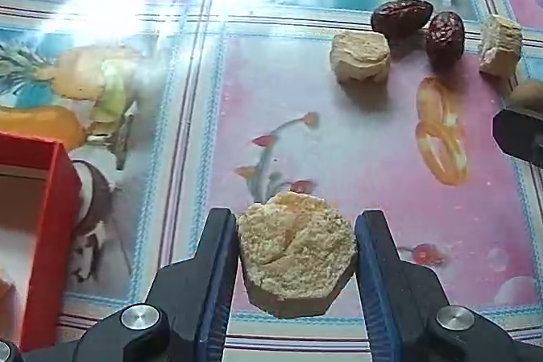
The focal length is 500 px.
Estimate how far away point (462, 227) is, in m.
0.18
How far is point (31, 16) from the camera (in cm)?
22.8
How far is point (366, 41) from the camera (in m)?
0.21
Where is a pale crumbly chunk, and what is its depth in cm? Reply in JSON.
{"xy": [297, 245], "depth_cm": 11.0}
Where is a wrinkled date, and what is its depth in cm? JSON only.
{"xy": [445, 34], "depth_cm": 21.8}
